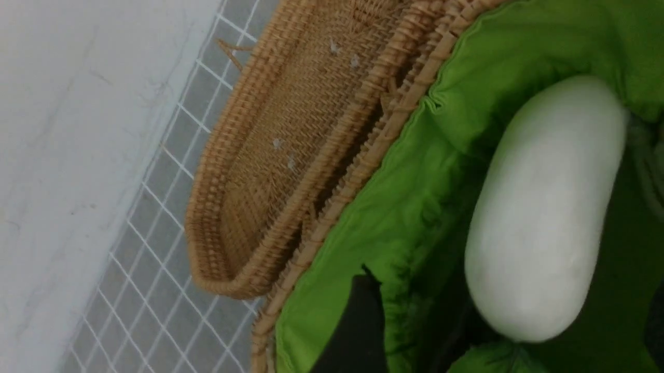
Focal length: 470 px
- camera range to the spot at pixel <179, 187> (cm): 44.0
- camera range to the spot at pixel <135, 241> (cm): 47.4
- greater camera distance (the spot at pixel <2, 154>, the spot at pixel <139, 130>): spot at pixel <139, 130>
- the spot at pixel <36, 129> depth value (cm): 39.8
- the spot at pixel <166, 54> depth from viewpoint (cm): 44.0
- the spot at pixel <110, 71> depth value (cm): 41.1
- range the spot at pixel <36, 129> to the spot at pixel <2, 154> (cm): 3.3
